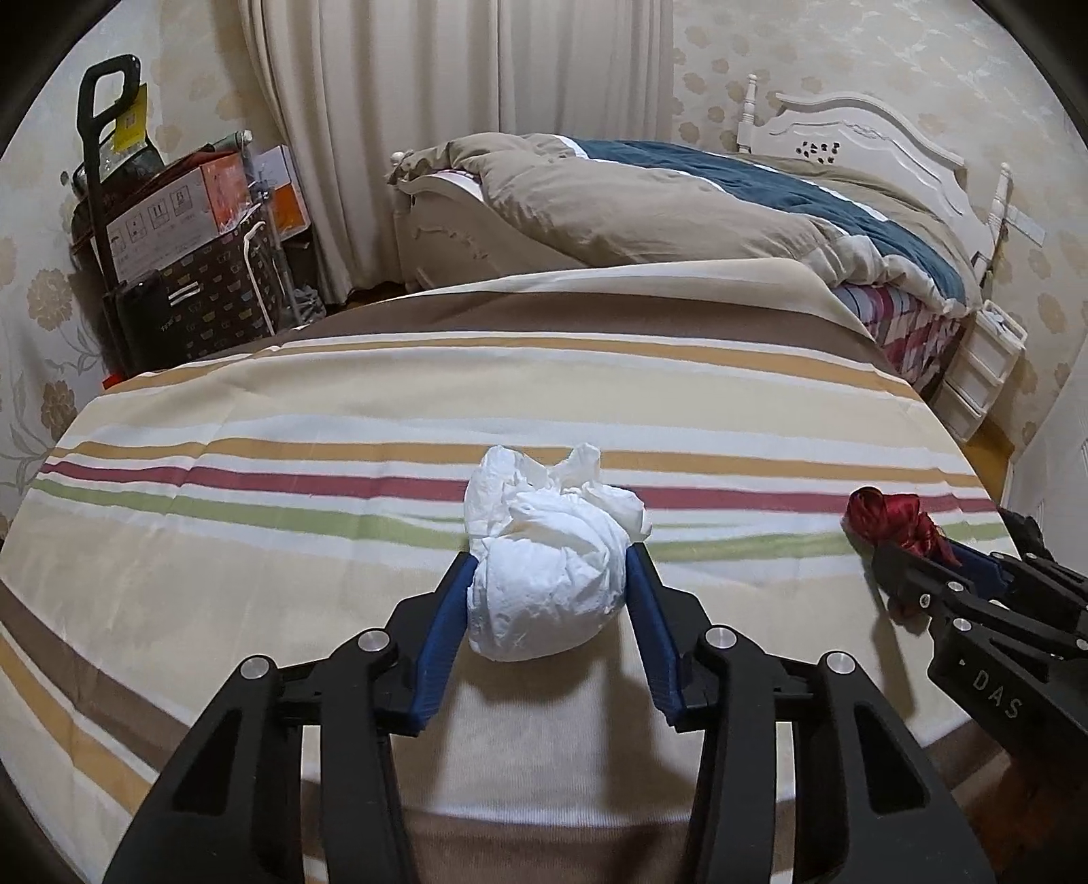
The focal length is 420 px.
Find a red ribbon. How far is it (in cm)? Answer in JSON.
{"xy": [891, 521], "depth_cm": 12.4}
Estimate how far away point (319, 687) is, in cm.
6.4
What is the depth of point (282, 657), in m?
0.11
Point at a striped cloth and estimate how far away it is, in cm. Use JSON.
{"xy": [272, 545], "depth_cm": 14.3}
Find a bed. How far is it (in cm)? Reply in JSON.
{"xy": [681, 196], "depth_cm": 37.5}
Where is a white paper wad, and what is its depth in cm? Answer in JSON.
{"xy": [546, 579], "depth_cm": 9.6}
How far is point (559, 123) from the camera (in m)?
1.52
